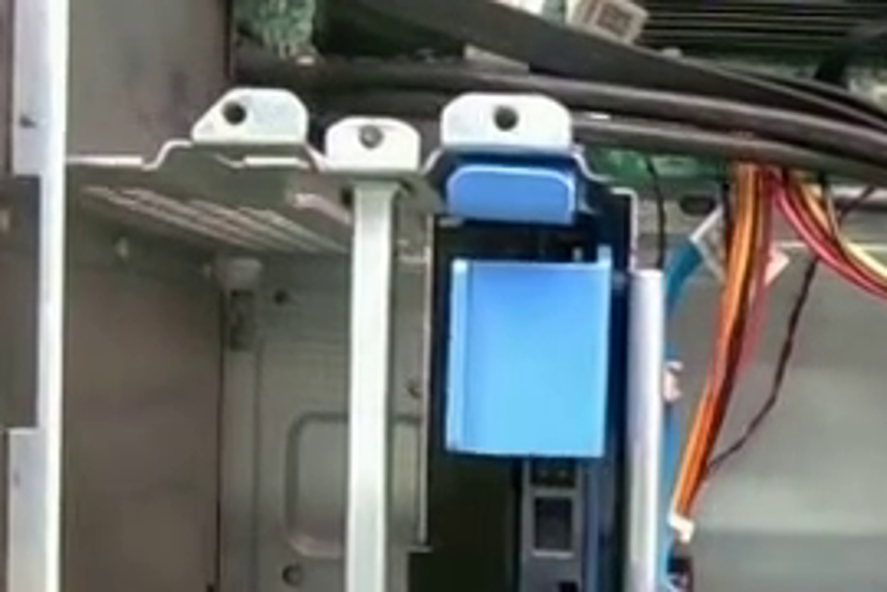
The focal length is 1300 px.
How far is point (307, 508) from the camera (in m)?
0.327
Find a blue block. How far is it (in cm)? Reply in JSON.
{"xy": [527, 327], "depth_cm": 17.4}
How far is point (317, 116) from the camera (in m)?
0.268
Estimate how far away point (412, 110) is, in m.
0.251
